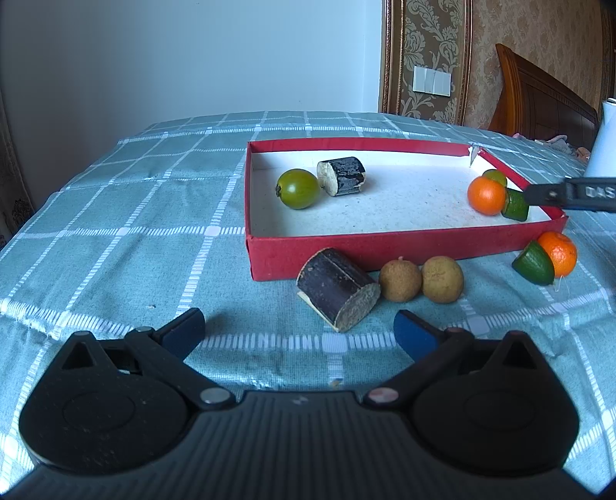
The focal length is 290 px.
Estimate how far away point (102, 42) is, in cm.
51.0
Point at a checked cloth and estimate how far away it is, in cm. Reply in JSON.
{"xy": [115, 239], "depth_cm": 21.3}
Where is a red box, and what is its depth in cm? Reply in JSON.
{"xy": [346, 250], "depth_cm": 16.2}
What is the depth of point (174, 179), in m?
0.301
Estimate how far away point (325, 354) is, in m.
0.135
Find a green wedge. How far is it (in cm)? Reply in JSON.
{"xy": [533, 264], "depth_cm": 16.3}
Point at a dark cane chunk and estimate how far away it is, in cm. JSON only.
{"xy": [337, 294], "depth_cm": 13.3}
